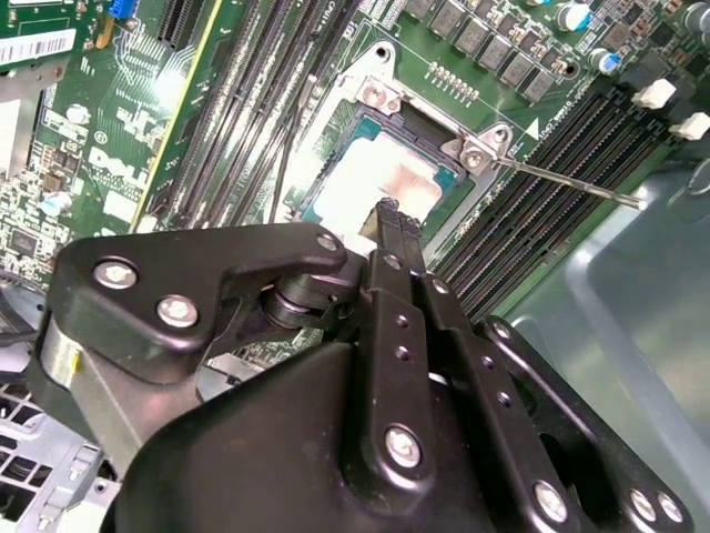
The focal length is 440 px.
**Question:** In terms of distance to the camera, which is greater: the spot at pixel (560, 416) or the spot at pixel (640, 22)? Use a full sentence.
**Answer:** Ranking the spot at pixel (560, 416) and the spot at pixel (640, 22) by depth, the farther comes out as the spot at pixel (640, 22).

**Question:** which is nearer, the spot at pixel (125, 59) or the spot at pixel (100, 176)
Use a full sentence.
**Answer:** Out of the spot at pixel (125, 59) and the spot at pixel (100, 176), closest to the camera is the spot at pixel (125, 59).

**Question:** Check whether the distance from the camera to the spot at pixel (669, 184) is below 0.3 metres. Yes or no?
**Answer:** Yes.

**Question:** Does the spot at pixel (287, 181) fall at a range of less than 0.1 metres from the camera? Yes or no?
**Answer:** No.

